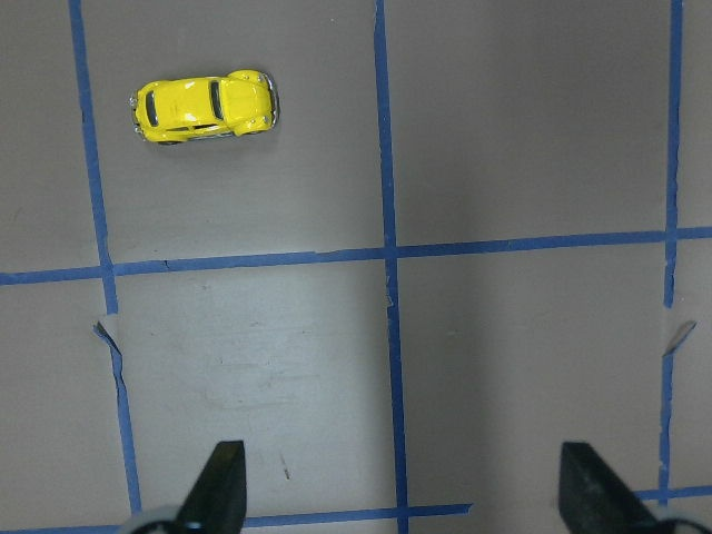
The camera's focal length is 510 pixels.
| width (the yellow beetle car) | 44 millimeters |
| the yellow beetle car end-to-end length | 114 millimeters |
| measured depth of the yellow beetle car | 393 millimeters |
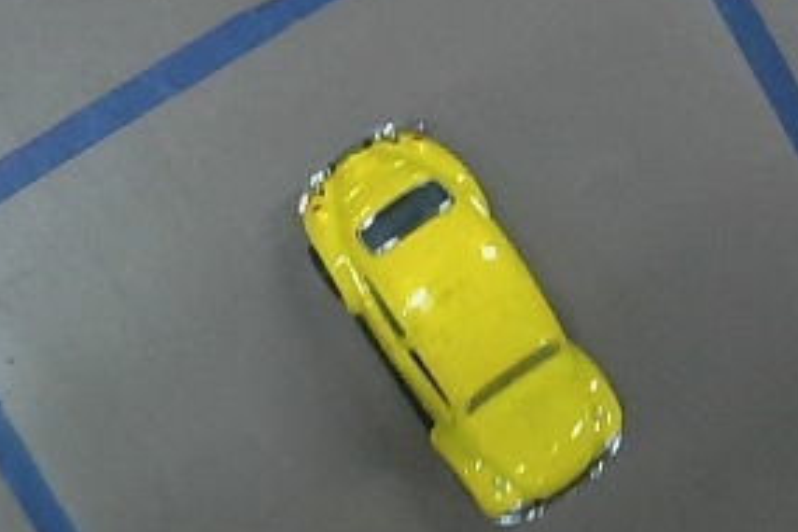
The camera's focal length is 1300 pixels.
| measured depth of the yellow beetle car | 333 millimeters |
